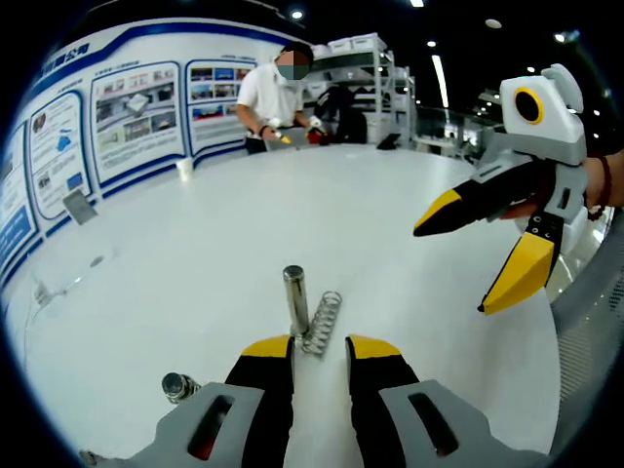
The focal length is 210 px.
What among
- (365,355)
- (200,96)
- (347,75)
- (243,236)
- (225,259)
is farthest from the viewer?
(347,75)

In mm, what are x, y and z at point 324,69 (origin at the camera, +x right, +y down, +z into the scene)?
(102, -2296, 2113)

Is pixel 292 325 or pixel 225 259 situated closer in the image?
pixel 292 325

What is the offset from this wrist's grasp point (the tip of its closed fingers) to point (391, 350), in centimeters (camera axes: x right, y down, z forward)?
(3.0, -0.8, -3.6)

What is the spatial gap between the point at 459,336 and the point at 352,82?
3896 millimetres

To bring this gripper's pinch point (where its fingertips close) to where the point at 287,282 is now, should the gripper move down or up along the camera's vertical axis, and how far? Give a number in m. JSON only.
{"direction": "up", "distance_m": 0.035}

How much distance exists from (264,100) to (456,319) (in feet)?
4.83

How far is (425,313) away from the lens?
144 millimetres

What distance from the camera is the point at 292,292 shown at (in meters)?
0.11

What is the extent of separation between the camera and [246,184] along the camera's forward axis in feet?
1.65

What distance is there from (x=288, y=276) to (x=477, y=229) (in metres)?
0.32

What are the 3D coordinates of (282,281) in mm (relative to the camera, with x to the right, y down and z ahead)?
(-32, 39, 188)

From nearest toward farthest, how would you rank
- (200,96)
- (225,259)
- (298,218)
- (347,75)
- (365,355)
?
(365,355) < (225,259) < (298,218) < (200,96) < (347,75)

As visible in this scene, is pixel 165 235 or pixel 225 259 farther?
pixel 165 235

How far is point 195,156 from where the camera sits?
5.856 ft

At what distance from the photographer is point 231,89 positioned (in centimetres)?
177.2

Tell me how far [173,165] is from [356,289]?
219.3 centimetres

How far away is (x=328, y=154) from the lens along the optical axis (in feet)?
3.05

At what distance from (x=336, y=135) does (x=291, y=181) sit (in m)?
1.97

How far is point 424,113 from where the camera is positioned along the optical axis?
429.5cm

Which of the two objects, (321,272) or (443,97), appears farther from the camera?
(443,97)

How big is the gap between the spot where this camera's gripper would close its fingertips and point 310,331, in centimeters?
2.2

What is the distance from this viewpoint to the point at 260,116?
1191mm

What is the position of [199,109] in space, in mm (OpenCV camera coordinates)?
(-1224, -1349, 1590)

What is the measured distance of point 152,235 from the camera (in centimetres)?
28.5

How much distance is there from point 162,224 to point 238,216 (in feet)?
0.57

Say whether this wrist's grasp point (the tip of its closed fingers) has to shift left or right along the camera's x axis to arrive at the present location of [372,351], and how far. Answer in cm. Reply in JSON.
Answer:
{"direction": "right", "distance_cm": 2.2}
